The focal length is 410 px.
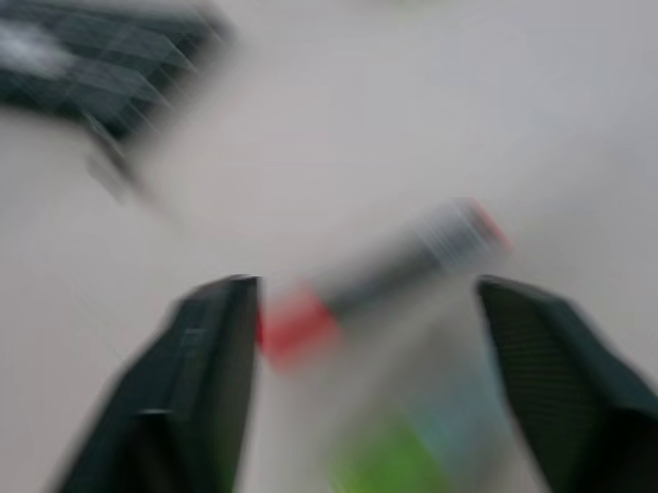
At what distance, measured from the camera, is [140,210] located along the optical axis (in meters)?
0.201

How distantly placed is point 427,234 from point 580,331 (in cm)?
11.3

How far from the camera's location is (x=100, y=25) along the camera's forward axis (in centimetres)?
27.1

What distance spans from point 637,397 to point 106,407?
0.080 meters

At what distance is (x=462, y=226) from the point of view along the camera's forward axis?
0.182 metres

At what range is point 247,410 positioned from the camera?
7.9 cm

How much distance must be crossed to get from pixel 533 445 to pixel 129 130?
0.236m

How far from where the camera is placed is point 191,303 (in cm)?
7.4

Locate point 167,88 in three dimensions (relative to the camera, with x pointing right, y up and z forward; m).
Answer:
(-0.096, 0.096, 0.245)

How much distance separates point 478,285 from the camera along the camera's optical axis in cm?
10.8

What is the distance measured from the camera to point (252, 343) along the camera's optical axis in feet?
0.282

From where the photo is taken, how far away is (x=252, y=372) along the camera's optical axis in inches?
3.35

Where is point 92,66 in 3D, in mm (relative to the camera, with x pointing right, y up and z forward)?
(-143, 111, 248)

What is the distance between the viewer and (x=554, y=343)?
7.0 cm

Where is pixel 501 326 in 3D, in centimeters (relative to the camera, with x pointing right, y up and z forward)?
(4.0, -1.8, 9.1)
